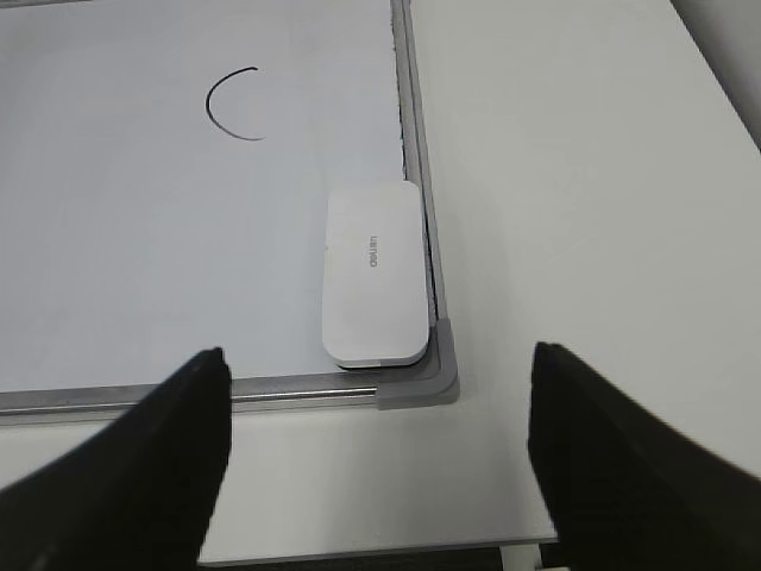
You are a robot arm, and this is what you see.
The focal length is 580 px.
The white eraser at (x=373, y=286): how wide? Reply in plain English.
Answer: About 6 centimeters across.
